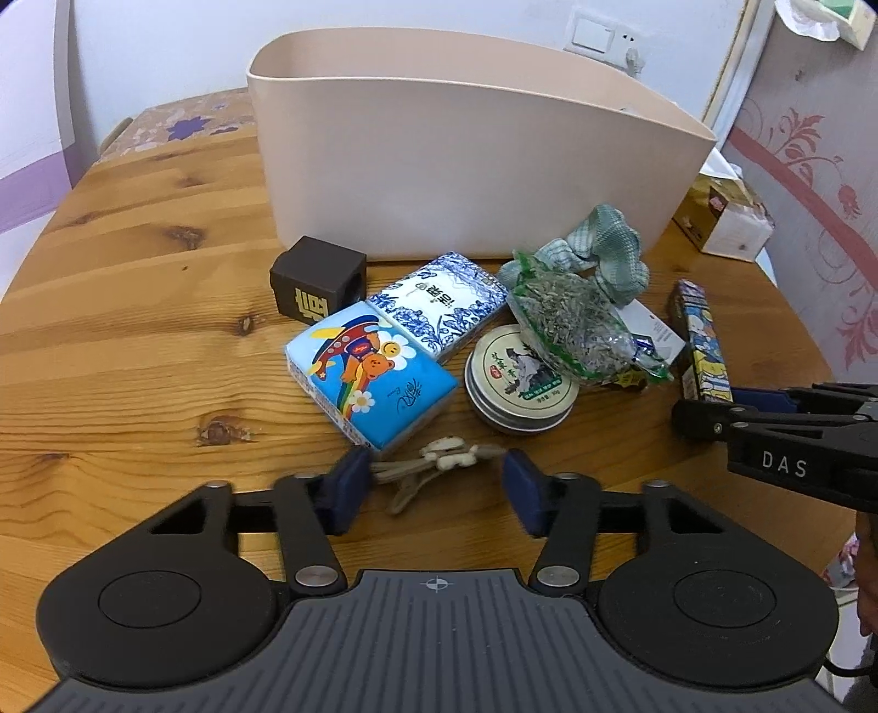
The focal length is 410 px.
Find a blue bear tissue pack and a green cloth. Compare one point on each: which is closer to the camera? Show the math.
Blue bear tissue pack: at (367, 378), depth ≈ 16.8 cm
Green cloth: at (609, 253), depth ≈ 21.2 cm
Comparison: 16.8 < 21.2
Closer: blue bear tissue pack
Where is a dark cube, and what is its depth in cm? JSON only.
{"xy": [318, 279], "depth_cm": 18.7}
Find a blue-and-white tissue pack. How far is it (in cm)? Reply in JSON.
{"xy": [439, 306], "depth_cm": 19.8}
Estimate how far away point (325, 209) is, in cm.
19.4
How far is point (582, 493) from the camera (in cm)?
9.2
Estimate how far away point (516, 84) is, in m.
0.318
